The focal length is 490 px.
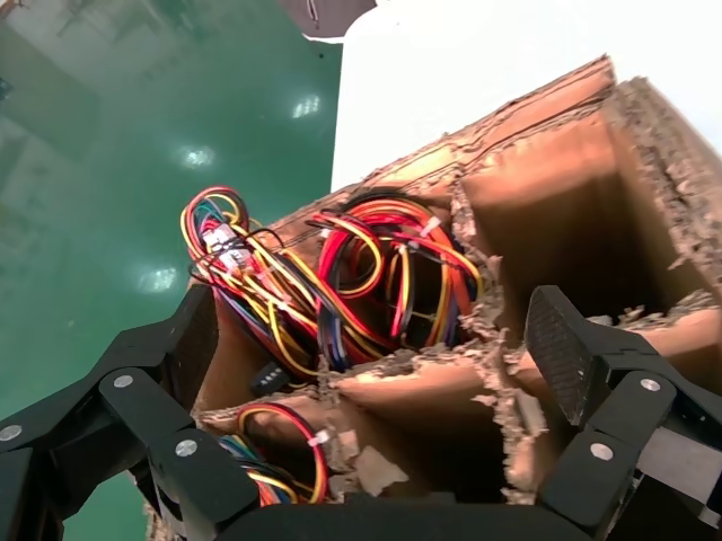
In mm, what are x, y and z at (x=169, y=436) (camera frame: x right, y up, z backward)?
(-35, -30, -88)

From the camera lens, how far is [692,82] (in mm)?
514

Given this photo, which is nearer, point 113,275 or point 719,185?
point 719,185

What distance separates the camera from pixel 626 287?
1.124 ft

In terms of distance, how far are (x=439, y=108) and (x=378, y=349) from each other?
1.665ft

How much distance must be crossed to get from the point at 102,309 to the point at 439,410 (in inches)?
92.67

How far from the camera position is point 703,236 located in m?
0.170

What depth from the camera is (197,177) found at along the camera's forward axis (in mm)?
2312

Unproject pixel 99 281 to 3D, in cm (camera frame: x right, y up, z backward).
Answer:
(-127.6, -5.3, -234.8)

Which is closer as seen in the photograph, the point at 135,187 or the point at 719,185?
the point at 719,185

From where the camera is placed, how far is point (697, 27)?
539 millimetres

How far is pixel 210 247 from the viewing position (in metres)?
0.253

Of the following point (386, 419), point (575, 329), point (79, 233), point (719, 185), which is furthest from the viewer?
point (79, 233)

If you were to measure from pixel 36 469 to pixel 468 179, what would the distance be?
0.713 feet

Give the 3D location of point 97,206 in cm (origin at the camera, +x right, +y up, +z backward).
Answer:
(-144.5, 34.9, -263.8)

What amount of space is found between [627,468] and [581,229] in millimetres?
234

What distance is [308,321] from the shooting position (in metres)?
0.250

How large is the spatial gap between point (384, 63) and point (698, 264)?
694mm

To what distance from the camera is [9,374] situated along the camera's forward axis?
234.1 cm

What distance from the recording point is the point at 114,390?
0.102 m

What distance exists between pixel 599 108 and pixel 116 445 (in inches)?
8.99

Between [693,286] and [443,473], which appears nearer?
[693,286]

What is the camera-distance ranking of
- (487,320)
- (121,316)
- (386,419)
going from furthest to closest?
(121,316), (386,419), (487,320)
